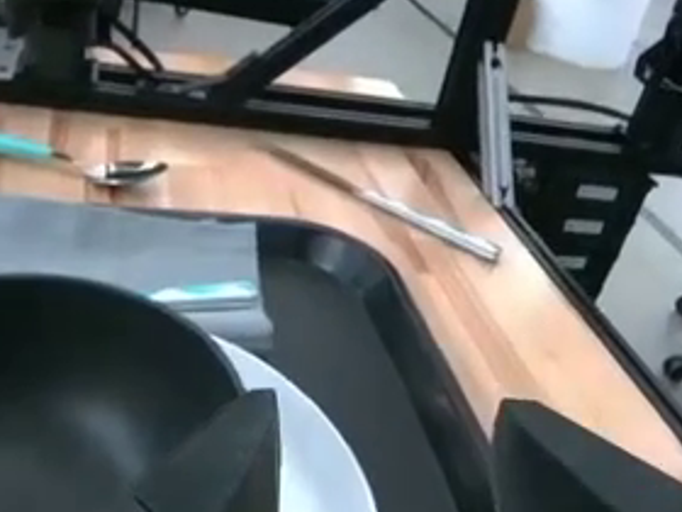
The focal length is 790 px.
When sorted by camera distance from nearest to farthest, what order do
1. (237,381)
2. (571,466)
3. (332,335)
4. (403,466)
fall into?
1. (571,466)
2. (237,381)
3. (403,466)
4. (332,335)

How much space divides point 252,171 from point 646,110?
1.486 ft

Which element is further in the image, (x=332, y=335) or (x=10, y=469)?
(x=332, y=335)

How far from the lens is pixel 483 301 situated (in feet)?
1.84

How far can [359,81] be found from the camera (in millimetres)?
910

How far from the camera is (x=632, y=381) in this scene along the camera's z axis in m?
0.51

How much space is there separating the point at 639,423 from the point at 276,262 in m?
0.26

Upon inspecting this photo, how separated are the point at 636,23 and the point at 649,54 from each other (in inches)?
152.79

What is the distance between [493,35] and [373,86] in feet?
0.54

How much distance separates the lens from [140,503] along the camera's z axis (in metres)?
0.07

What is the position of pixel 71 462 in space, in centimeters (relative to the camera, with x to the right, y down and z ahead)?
(-11.1, 8.5, 31.8)

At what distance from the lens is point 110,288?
1.066 feet

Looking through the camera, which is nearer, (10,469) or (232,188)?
(10,469)

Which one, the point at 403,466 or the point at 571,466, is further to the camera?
the point at 403,466

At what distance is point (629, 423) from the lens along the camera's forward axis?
0.47 meters

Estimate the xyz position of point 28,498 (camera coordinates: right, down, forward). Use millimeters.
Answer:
(-125, 97, 306)

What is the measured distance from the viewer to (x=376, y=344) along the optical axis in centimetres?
48.8

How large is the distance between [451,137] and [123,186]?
355 millimetres

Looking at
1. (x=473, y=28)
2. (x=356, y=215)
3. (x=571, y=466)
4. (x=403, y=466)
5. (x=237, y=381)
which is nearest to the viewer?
(x=571, y=466)

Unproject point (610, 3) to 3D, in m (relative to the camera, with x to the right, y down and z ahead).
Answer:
(1.440, -1.348, 4.324)

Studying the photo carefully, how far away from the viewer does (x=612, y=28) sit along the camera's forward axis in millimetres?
4382

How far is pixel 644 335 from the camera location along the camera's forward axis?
2.27 metres

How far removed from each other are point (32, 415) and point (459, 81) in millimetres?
595
